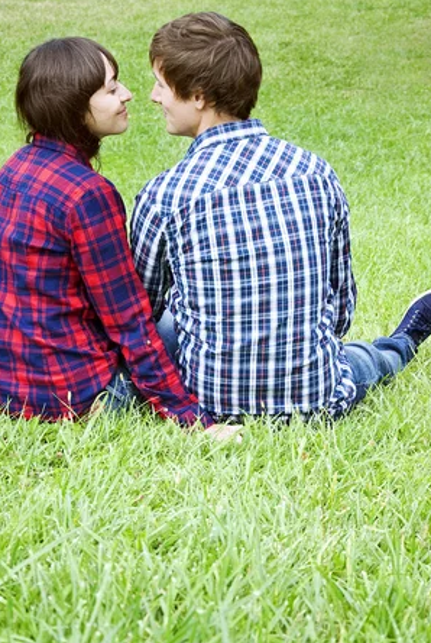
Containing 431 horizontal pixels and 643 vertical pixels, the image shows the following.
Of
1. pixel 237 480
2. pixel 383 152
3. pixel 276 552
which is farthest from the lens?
pixel 383 152

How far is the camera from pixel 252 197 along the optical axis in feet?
8.82

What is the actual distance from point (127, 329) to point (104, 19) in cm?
1531

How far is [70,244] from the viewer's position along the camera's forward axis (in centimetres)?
272

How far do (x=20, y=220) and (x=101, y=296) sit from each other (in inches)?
12.8

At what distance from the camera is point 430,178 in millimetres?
8283

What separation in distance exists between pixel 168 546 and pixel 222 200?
1072 mm

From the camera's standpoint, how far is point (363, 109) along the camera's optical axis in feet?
37.4

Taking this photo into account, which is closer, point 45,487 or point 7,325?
point 45,487

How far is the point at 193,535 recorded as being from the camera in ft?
6.65

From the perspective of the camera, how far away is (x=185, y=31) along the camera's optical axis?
276 cm

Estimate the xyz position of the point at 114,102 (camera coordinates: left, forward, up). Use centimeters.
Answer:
(31, 283, 68)

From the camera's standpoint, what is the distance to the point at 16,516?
2124 millimetres

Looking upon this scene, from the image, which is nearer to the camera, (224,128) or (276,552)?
(276,552)

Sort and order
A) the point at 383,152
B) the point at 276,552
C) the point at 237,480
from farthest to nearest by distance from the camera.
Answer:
the point at 383,152 → the point at 237,480 → the point at 276,552

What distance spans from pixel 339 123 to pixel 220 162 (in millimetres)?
8296

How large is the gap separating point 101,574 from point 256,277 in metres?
1.17

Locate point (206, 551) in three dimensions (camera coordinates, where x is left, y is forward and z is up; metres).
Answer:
(0.02, 1.94, -0.49)

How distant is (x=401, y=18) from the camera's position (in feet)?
54.9

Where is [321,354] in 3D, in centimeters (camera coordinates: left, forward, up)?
(-33, 285, -10)

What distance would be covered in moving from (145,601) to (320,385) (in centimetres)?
130

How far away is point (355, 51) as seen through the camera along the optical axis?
14772mm
